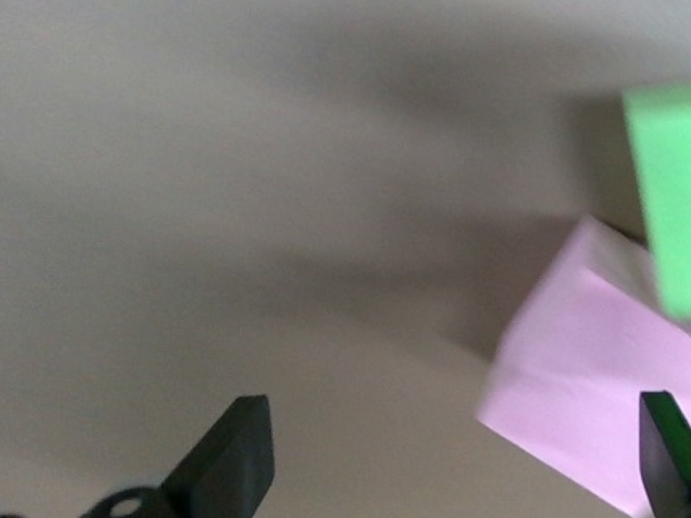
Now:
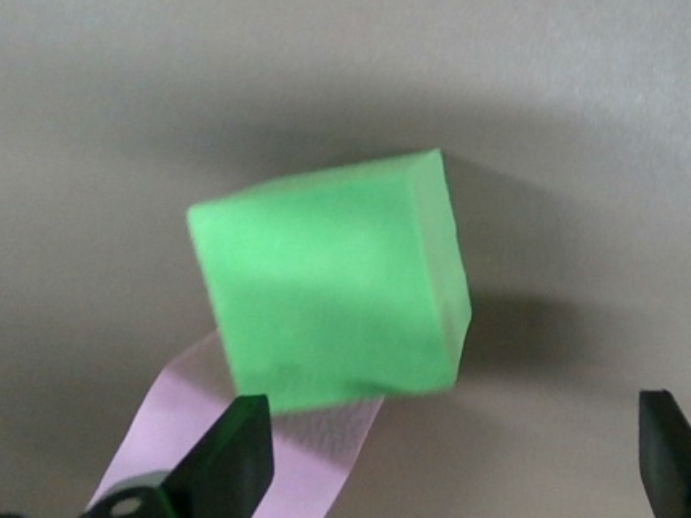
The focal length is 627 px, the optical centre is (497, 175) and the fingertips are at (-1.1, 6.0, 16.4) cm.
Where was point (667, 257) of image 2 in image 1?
out of view
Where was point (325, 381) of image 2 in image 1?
out of view
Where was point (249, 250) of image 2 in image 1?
[690, 156]
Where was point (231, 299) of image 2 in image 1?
[669, 202]
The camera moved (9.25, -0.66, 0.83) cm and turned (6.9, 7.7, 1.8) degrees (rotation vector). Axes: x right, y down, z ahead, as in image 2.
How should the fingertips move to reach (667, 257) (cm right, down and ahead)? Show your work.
In image 1: out of view, so can't triangulate
Depth by eye ≈ 21.3 cm
Right of the camera = (x - centre x) · depth / focal length = (667 - 497) · 21.3 / 627 = 5.8 cm
Down from the camera = (y - centre y) · depth / focal length = (257 - 175) · 21.3 / 627 = 2.8 cm
Offset = (right, down, depth) - fingertips = (5.8, 2.8, 21.3) - (-1.1, 6.0, 16.4) = (6.9, -3.2, 4.9) cm
Between the fingers? no
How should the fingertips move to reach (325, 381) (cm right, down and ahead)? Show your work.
In image 1: out of view, so can't triangulate
Depth by eye ≈ 15.6 cm
Right of the camera = (x - centre x) · depth / focal length = (325 - 497) · 15.6 / 627 = -4.3 cm
Down from the camera = (y - centre y) · depth / focal length = (381 - 175) · 15.6 / 627 = 5.1 cm
Offset = (right, down, depth) - fingertips = (-4.3, 5.1, 15.6) - (-1.1, 6.0, 16.4) = (-3.2, -0.9, -0.8) cm
Between the fingers? maybe
